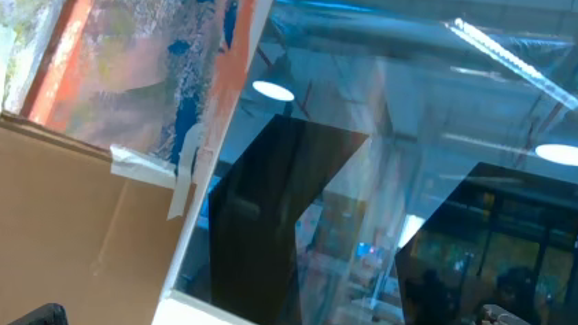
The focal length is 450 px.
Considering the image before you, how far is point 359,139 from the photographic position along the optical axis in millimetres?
892

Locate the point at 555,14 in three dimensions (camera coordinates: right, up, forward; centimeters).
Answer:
(48.6, 27.1, 83.9)

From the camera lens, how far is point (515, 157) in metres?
0.812

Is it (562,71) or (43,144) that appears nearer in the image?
(43,144)

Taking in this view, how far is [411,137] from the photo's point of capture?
2.840 feet

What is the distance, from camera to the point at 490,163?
0.820m

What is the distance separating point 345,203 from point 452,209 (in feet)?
0.640

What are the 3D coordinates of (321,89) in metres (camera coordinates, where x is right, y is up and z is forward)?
(0.067, 0.150, 0.931)

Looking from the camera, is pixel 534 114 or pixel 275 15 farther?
pixel 275 15

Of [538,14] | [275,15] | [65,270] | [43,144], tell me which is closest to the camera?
[43,144]

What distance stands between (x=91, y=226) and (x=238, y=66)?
461 mm

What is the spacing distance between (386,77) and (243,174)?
13.87 inches

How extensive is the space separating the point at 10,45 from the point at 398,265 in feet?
2.296

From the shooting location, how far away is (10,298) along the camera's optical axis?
56.9 centimetres

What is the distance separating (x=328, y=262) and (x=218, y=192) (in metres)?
0.276

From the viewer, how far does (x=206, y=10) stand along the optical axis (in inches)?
32.08

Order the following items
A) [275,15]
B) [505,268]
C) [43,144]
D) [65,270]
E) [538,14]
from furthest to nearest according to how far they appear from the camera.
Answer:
[275,15]
[538,14]
[505,268]
[65,270]
[43,144]

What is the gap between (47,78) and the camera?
54.8cm

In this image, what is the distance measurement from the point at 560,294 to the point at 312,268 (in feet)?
1.394

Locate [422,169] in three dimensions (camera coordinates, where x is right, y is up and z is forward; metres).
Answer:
(0.249, -0.013, 0.850)

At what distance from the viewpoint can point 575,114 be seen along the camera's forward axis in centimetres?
79.9

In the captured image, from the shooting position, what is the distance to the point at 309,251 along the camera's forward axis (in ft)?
2.883

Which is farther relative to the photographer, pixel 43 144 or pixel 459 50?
pixel 459 50
